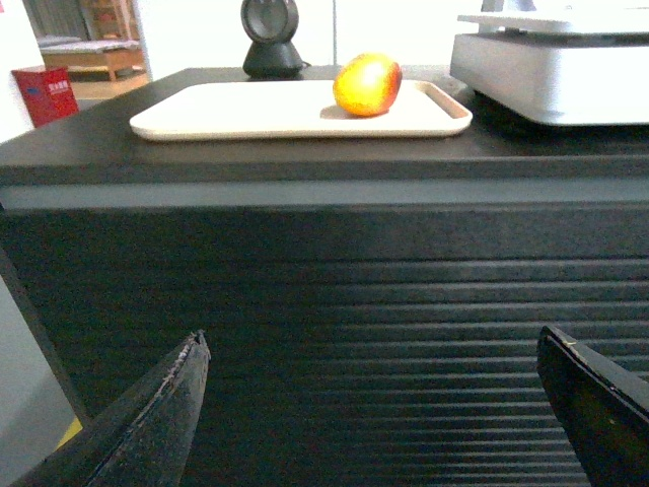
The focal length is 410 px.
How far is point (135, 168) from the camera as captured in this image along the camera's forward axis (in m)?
0.311

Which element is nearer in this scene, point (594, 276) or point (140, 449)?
point (140, 449)

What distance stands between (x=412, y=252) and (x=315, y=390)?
0.580 ft

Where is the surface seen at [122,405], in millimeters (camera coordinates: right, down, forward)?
(-39, 28, 75)

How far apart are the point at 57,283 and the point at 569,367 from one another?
0.397 m

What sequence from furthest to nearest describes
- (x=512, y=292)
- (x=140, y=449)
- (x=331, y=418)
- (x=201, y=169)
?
(x=331, y=418) > (x=512, y=292) > (x=201, y=169) > (x=140, y=449)

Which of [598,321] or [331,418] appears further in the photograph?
[331,418]

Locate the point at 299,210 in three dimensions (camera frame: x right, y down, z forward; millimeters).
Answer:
(-26, -33, 320)

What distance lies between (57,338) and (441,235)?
1.195 feet

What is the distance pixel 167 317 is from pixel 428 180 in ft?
0.836

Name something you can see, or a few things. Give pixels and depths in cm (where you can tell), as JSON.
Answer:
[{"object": "checkout", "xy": [325, 294], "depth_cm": 35.5}, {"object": "red box", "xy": [47, 93]}, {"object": "white scale", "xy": [554, 72], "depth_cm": 30.0}, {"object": "dark red mango", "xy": [367, 84], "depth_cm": 38.1}, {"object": "flat beige tray", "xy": [264, 112]}]

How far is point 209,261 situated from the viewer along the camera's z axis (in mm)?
340

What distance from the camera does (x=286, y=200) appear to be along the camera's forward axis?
320 mm

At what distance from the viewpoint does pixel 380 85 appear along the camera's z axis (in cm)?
38.7

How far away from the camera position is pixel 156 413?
0.076 metres

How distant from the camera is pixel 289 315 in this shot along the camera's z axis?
36.4 cm

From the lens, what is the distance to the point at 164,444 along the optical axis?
0.080 m

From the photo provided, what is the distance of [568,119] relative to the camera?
0.309 meters
